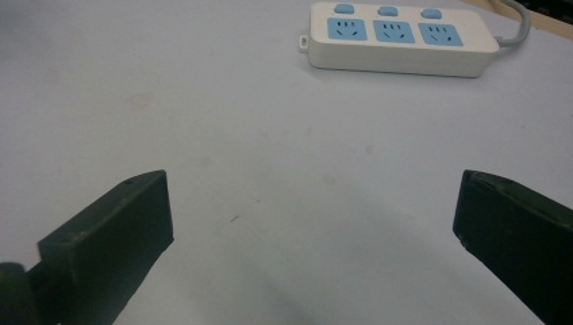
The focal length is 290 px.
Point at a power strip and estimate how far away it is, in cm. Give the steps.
Position in the image: (366, 37)
Opposite edges: (310, 34), (498, 45)
Span in pixels = sqrt((498 - 310)^2 + (45 - 34)^2) = 188 px
Physical span ≈ 16.5 cm
Distance = focal length * physical span / span in pixels = 290 * 16.5 / 188 = 25.5 cm
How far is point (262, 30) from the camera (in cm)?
30.8
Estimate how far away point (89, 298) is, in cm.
6.0
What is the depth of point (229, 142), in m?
0.22
